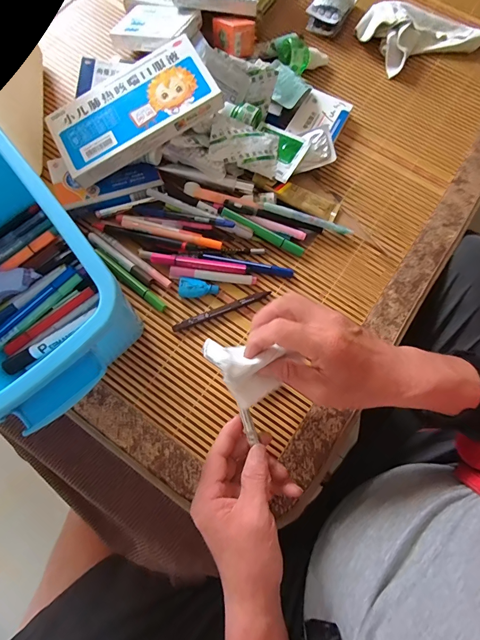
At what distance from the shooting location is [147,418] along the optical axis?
1.350ft

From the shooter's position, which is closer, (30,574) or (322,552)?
(322,552)

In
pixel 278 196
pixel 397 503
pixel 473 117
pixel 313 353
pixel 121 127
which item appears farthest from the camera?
pixel 473 117

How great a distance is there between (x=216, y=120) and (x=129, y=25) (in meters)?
0.237

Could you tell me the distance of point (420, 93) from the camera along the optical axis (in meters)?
0.553

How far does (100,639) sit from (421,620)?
15.60 inches

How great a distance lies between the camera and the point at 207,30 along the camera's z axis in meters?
0.540

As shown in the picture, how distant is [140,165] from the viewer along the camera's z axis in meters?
0.463

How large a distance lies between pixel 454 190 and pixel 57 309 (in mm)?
568

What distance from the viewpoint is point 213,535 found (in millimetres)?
306

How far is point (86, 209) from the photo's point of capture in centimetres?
46.2

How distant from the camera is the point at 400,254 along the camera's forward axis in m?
0.471

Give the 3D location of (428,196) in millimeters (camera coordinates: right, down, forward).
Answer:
(273, -180, 498)

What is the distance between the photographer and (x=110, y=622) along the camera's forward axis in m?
0.437

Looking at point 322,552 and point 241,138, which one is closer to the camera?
point 322,552

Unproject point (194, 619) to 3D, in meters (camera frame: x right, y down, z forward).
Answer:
(-0.059, 0.387, 0.443)

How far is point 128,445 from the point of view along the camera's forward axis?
40.6cm

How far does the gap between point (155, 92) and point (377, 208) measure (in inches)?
13.20

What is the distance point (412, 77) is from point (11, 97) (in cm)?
61.5

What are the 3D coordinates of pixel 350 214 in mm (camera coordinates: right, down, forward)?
(157, -150, 486)

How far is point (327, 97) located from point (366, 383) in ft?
1.479

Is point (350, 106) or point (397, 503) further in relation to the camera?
point (350, 106)

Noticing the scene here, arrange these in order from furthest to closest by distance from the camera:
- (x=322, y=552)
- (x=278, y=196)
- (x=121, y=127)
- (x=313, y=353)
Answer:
(x=278, y=196) > (x=121, y=127) > (x=322, y=552) > (x=313, y=353)
